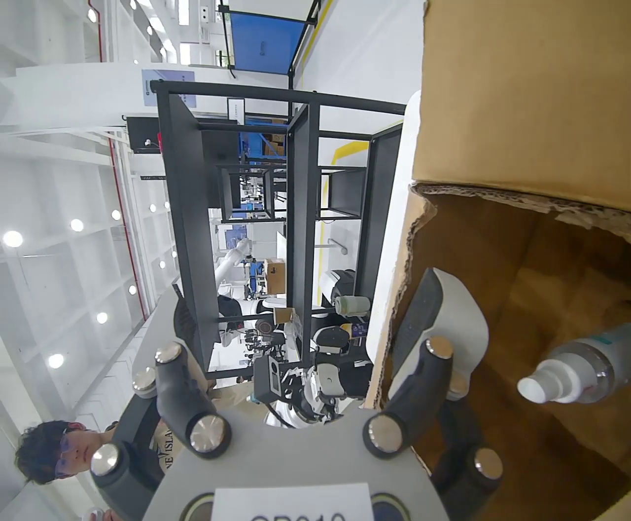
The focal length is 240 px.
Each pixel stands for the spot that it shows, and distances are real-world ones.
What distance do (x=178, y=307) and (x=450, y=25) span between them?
20.4cm

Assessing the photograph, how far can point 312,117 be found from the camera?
0.56 m

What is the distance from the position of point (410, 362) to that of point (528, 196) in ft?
0.32

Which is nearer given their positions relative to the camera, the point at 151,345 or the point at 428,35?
the point at 151,345

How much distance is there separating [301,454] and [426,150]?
0.18m

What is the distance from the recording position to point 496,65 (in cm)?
10.0

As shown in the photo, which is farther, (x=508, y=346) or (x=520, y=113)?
(x=508, y=346)

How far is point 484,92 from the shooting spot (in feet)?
0.36

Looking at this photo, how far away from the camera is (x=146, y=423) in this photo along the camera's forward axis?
0.234 ft

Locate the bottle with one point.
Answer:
(567, 377)

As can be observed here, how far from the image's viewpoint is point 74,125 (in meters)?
2.55

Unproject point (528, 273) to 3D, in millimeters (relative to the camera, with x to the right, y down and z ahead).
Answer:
(229, 14, 236)

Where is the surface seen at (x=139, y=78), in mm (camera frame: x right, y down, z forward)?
(-1936, -2066, 2495)

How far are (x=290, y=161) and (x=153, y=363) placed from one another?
86.3cm

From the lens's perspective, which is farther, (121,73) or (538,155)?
(121,73)

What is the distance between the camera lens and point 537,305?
0.748 ft

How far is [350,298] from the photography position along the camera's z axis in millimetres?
1007

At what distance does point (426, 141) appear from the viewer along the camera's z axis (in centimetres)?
16.1
